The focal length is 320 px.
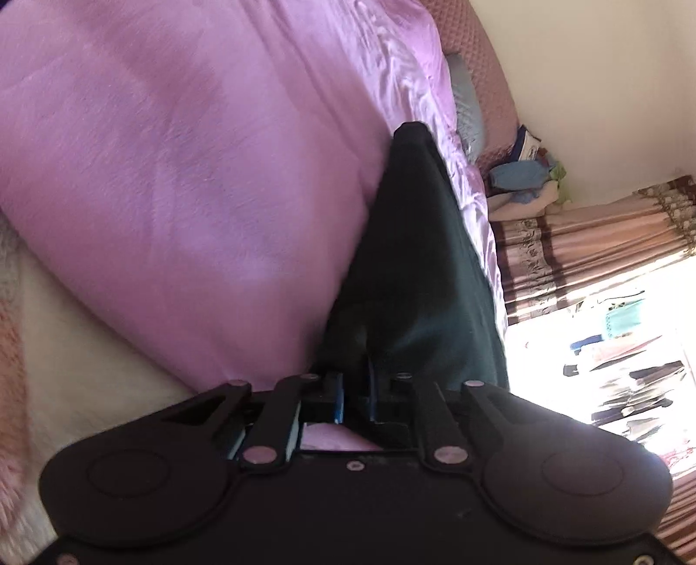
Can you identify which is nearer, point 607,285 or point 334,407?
point 334,407

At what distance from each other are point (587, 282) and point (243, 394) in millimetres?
1977

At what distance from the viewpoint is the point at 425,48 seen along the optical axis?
1.127 metres

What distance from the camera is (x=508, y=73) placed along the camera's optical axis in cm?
169.7

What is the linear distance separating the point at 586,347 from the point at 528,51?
2.288m

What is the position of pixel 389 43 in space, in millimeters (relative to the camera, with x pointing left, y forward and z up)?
(-75, 568, 525)

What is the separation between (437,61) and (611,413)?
273.7cm

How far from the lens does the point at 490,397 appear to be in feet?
0.279

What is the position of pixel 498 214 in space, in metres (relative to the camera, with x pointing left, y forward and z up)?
(-0.978, 2.029, 0.470)

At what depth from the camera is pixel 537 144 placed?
6.492ft

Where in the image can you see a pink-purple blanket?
(174, 173)

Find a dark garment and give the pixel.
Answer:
(418,260)

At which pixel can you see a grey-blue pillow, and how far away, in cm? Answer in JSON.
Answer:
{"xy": [468, 108], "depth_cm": 148.3}

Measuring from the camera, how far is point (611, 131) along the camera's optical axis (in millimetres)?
1706

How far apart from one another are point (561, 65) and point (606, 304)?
182.2 cm

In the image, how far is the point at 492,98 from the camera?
1.679m

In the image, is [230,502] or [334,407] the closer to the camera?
[230,502]

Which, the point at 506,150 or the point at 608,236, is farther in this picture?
the point at 506,150

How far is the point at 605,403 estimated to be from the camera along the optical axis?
191.0cm

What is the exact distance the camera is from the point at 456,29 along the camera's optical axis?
54.90 inches

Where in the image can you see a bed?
[57, 330]
